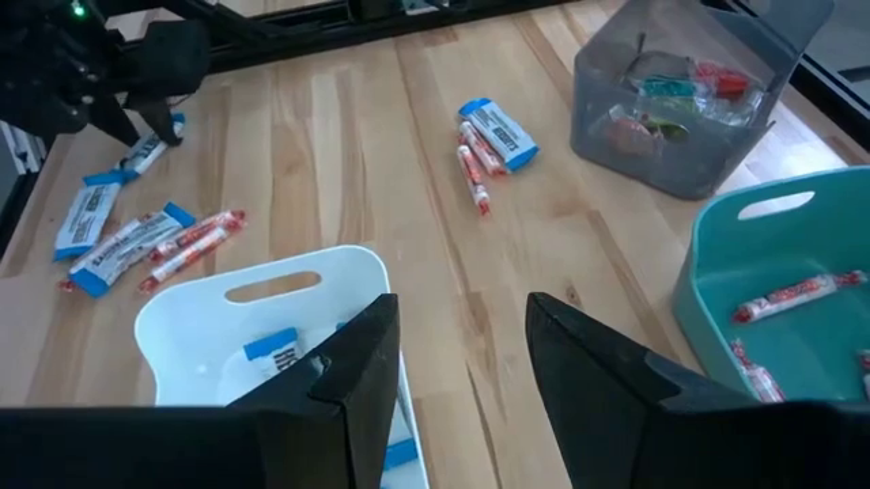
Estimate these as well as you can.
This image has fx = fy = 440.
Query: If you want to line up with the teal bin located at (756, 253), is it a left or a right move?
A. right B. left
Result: A. right
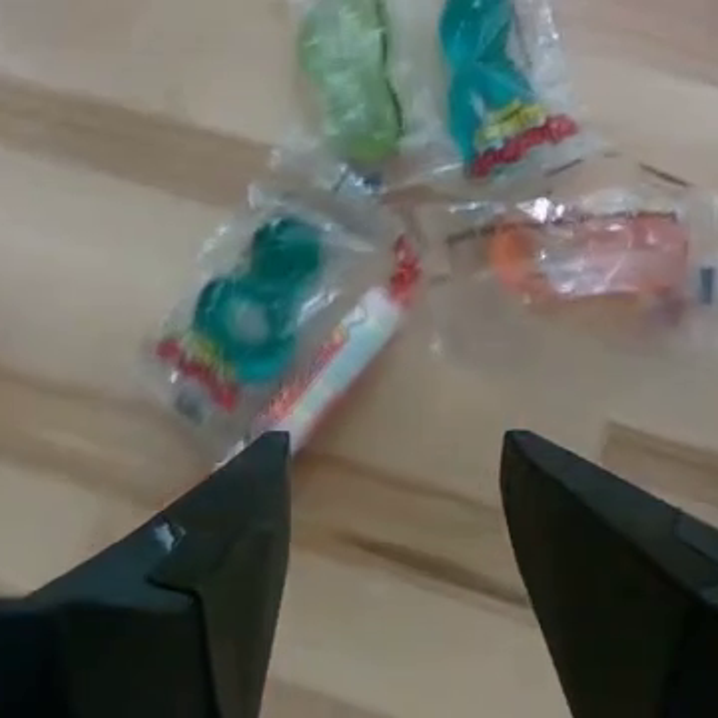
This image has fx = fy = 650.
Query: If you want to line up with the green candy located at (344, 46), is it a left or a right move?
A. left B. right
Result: A. left
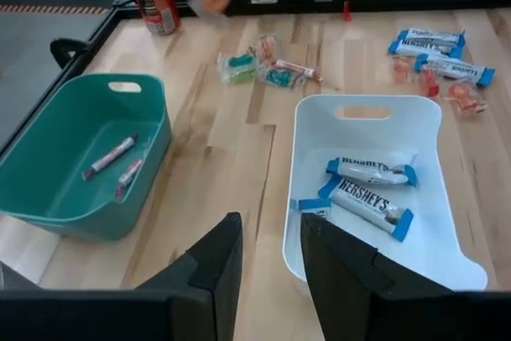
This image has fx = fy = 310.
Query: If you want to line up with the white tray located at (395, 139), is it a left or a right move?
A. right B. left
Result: A. right
